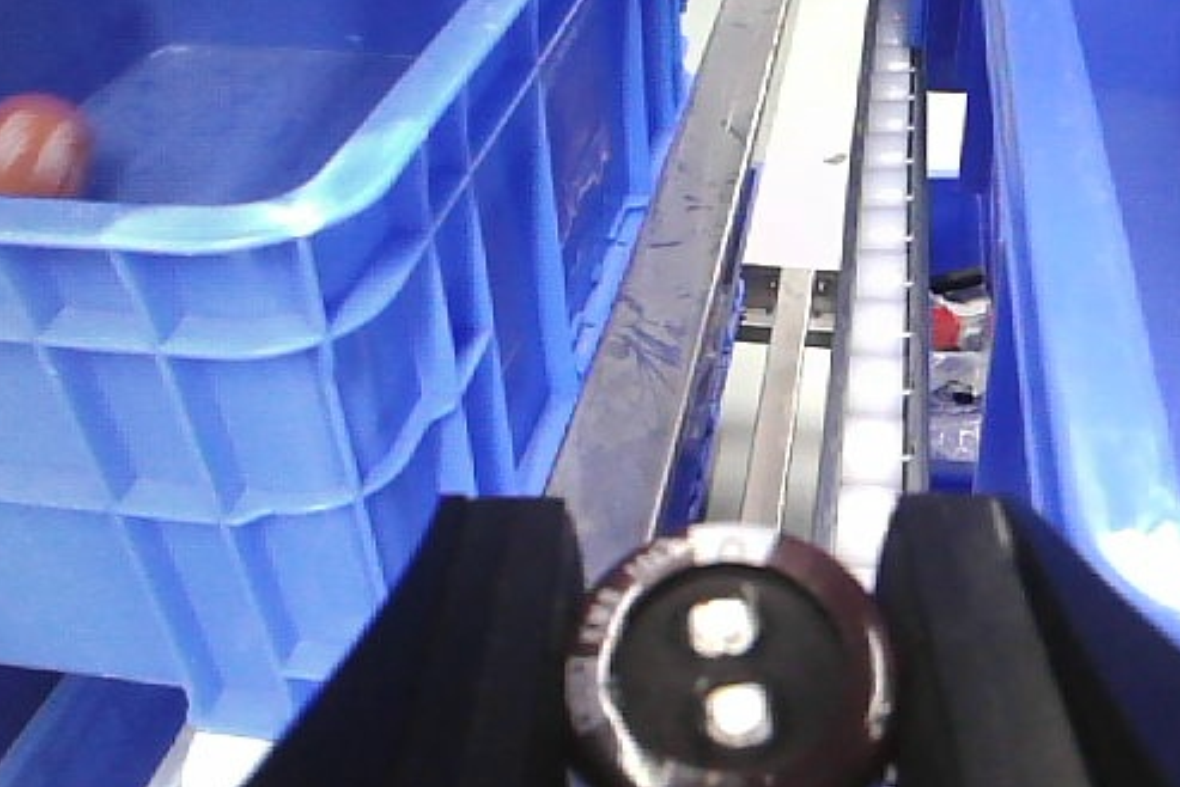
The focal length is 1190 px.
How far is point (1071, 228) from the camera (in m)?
0.219
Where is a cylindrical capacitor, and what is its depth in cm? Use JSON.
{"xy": [728, 694], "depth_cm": 9.2}
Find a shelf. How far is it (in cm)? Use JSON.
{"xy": [683, 326], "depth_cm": 44.1}
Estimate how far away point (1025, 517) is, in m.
0.109
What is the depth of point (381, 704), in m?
0.084
